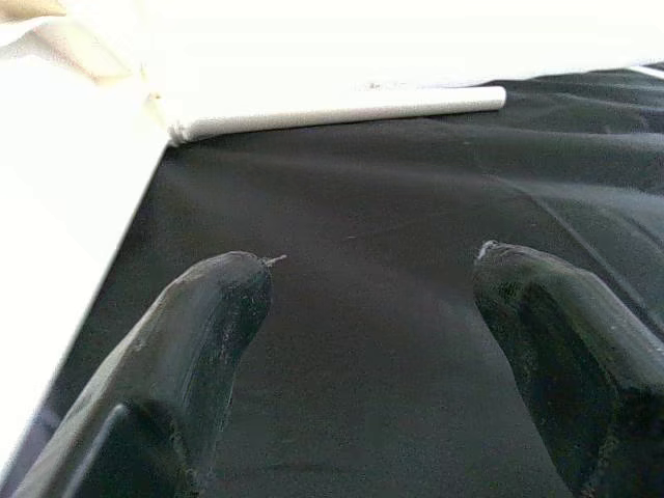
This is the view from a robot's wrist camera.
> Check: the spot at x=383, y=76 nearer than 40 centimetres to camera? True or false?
False
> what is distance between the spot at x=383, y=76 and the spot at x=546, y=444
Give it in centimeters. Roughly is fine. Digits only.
61
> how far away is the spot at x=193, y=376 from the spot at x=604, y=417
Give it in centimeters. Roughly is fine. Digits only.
6
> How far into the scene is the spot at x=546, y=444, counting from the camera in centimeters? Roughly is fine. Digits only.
7
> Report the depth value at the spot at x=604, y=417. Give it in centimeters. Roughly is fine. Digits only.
6
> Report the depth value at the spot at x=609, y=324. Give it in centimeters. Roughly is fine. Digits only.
6
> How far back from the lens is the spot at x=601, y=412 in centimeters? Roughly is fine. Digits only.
6
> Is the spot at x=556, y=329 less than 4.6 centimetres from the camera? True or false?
False
